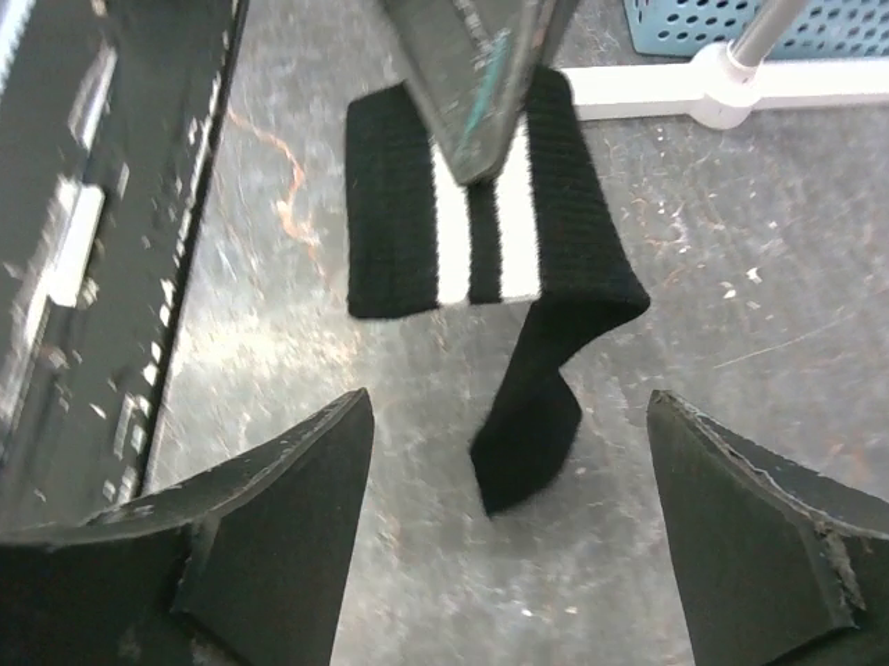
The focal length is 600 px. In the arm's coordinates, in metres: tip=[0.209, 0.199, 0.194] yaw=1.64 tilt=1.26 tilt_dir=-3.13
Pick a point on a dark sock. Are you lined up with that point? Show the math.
Dark sock: at (509, 239)
Spot straight below the gripper: (453, 488)
Gap right in the image ≈ -0.001 m
Gap up in the image ≈ 0.045 m
Image right, in the arm's axes = (cos(yaw), sin(yaw)) = (cos(1.64), sin(1.64)) = (-0.069, 0.998)
Image up, in the arm's axes = (-sin(yaw), cos(yaw)) = (-0.998, -0.069)
Move = gap right × image right + gap up × image up = -0.001 × (-0.069, 0.998) + 0.045 × (-0.998, -0.069) = (-0.045, -0.004) m
Target = tip + move = (0.209, 0.199) + (-0.045, -0.004) = (0.164, 0.195) m
Distance to move = √((-0.045)² + (-0.004)²) = 0.045 m
Lined up (within 0.02 m)? 0.045 ≥ 0.02, so no
